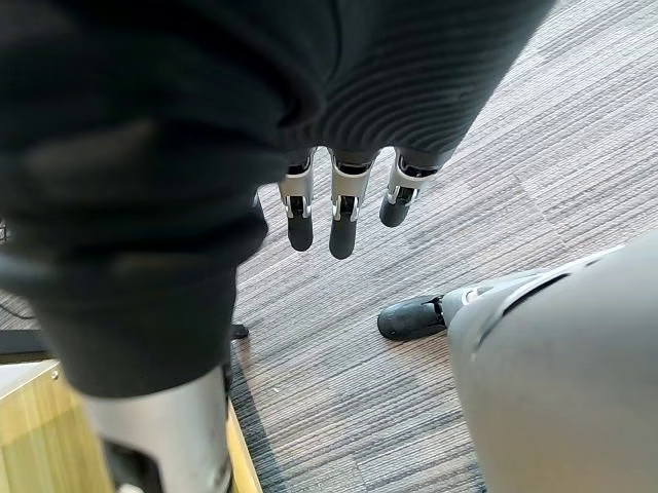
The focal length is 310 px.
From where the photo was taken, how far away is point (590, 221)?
1.527 ft

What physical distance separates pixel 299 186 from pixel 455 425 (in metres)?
0.51

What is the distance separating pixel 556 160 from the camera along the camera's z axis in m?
0.49

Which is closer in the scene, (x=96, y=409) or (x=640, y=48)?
(x=96, y=409)

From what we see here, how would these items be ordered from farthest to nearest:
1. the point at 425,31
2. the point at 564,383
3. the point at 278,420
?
the point at 278,420, the point at 564,383, the point at 425,31

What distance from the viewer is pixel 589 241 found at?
0.46 meters

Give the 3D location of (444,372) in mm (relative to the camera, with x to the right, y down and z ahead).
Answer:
(198, 184, 497)

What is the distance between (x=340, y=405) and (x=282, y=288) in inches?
9.22

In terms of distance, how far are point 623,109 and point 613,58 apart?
0.307ft

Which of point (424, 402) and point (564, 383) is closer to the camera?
point (564, 383)

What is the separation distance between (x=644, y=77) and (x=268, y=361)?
784mm

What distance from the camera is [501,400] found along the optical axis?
132 millimetres

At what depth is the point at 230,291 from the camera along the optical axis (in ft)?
0.20

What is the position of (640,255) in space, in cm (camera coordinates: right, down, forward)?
(10.2, -0.1, 9.8)

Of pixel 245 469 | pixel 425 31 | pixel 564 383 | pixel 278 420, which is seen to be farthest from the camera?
pixel 278 420

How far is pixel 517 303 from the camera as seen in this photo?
147 millimetres

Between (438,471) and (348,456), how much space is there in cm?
14.4

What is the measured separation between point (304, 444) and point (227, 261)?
0.59m

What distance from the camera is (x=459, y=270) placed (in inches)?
20.09

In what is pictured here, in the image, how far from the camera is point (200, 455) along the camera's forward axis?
61mm

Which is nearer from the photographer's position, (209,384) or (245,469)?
(209,384)

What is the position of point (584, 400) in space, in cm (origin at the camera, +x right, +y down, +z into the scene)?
(7.7, 4.2, 9.0)

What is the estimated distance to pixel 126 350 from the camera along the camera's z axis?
2.00 inches
